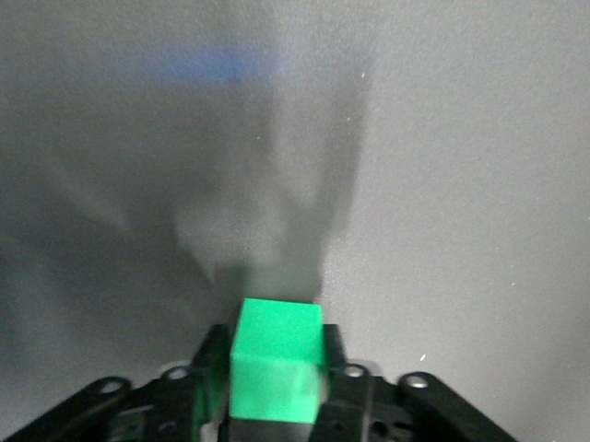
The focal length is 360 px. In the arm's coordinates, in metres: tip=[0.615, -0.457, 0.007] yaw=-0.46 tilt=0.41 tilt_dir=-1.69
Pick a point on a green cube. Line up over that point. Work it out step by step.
Green cube: pixel (277, 350)
Where the gripper would land: (275, 359)
Error right in the image ≈ 0.001 m
Error up in the image ≈ 0.028 m
Image right, in the arm's axes = (cos(yaw), sin(yaw)) = (cos(-0.46), sin(-0.46)) = (0.896, -0.444)
Image up, in the arm's axes = (-sin(yaw), cos(yaw)) = (0.444, 0.896)
Move = error right × image right + error up × image up = 0.001 × (0.896, -0.444) + 0.028 × (0.444, 0.896) = (0.013, 0.025) m
Target = tip + move = (0.615, -0.457) + (0.013, 0.025) = (0.628, -0.432) m
Distance to move = √(0.013² + 0.025²) = 0.028 m
Already lined up (within 0.02 m)? 0.028 ≥ 0.02, so no
